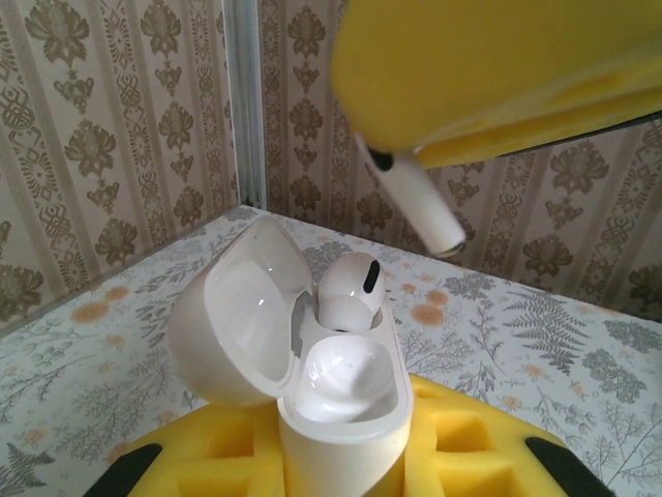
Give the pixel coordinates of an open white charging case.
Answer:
(347, 414)

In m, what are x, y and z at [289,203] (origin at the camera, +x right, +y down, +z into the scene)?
(-0.089, -0.090, 0.794)

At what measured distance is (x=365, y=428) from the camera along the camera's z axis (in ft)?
0.183

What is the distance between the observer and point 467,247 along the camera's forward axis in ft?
2.147

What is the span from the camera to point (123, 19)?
50.4 centimetres

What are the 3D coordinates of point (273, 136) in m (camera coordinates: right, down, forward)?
(-0.112, -0.208, 0.740)

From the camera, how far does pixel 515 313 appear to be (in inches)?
20.13

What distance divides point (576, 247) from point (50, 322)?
0.691 metres

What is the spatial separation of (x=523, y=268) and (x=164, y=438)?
0.645m

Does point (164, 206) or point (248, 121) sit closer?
point (164, 206)

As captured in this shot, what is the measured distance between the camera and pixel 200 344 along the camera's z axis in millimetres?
51

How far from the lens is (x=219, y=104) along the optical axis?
0.689 metres

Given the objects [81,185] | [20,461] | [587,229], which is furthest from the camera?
[587,229]

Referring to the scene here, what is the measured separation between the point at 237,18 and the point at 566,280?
2.150ft

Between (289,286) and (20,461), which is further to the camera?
(20,461)

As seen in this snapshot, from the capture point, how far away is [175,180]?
2.128 ft

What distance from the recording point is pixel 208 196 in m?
0.726

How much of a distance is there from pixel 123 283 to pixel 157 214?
0.143m
